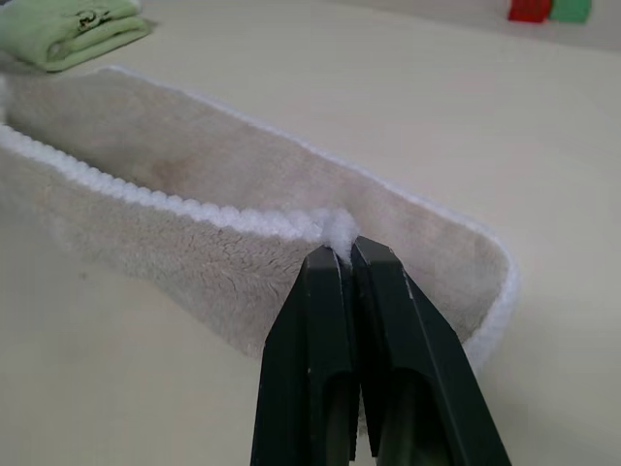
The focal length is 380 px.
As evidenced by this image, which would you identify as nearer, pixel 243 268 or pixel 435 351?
pixel 435 351

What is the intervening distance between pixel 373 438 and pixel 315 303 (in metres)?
0.025

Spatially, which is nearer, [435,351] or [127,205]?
[435,351]

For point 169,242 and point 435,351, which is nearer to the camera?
point 435,351

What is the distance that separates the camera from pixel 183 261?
0.385ft

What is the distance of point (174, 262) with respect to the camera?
0.392 feet

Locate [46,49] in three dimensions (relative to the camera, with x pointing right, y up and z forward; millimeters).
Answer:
(-302, 213, 439)

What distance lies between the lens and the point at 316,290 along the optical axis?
0.070 meters

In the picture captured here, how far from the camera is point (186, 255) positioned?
11.6 cm

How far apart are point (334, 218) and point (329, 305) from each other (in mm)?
33

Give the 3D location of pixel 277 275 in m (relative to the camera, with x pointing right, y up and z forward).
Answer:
(-0.007, -0.012, 0.103)

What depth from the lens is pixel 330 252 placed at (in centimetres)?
8.5

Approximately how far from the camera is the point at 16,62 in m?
0.454

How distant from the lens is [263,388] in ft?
0.195

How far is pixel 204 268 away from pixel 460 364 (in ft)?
0.255

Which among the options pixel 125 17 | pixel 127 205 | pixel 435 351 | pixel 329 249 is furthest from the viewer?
pixel 125 17

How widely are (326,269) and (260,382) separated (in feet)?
0.084

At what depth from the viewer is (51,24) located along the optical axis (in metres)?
0.460

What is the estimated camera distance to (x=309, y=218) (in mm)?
99

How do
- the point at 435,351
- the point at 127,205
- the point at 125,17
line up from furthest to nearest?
the point at 125,17
the point at 127,205
the point at 435,351

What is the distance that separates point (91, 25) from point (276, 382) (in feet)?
1.852

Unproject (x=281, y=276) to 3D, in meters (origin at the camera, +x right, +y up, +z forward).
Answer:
(-0.006, -0.012, 0.103)
